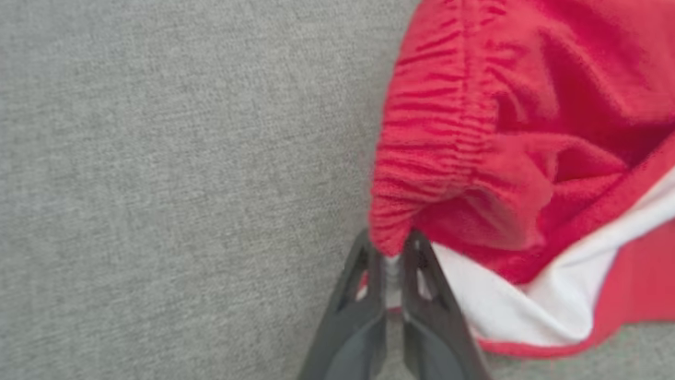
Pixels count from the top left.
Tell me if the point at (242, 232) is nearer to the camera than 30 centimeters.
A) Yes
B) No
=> A
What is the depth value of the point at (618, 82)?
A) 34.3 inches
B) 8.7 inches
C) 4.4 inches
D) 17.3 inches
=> C
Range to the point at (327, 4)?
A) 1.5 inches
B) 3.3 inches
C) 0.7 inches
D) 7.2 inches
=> D
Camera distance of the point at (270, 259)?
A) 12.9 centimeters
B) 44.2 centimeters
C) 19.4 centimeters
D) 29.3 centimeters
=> A
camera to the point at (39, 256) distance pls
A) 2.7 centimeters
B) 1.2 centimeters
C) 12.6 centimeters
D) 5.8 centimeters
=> C
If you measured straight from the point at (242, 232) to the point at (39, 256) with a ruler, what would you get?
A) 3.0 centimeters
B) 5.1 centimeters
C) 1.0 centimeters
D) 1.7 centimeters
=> B
